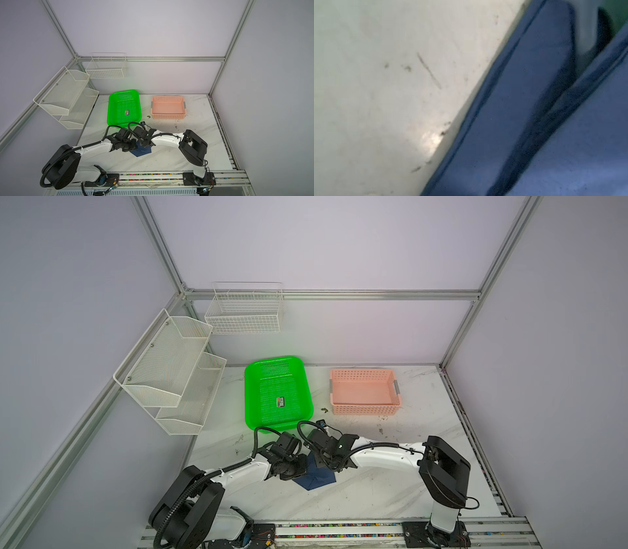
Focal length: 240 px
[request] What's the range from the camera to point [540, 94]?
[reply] 9.1 centimetres, roughly.
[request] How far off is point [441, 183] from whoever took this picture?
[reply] I'd estimate 8.5 centimetres.
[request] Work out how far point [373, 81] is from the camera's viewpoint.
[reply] Estimated at 6.7 centimetres.
